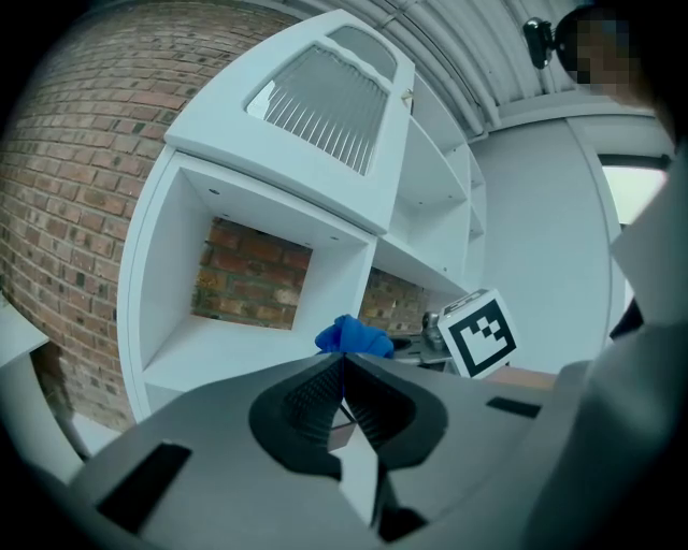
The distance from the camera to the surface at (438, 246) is 54.7 cm.
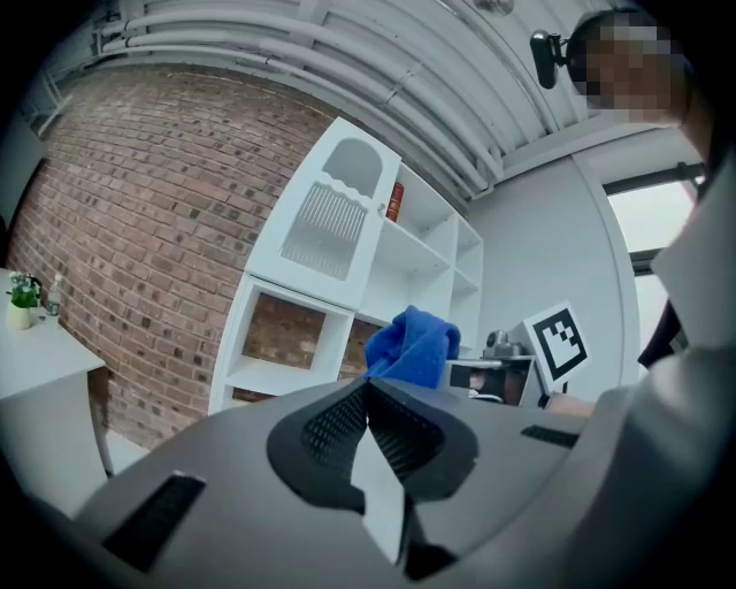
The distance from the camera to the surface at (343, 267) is 46.1 cm.
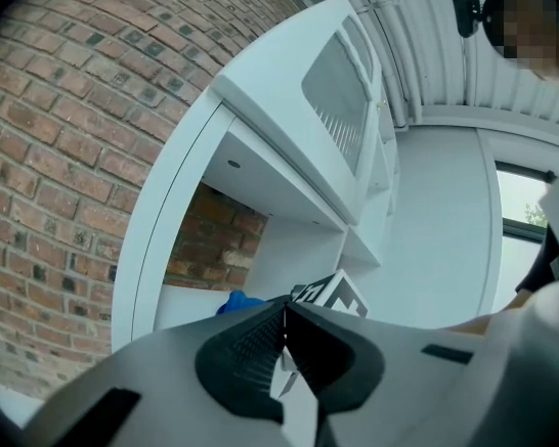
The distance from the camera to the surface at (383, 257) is 82.3 cm.
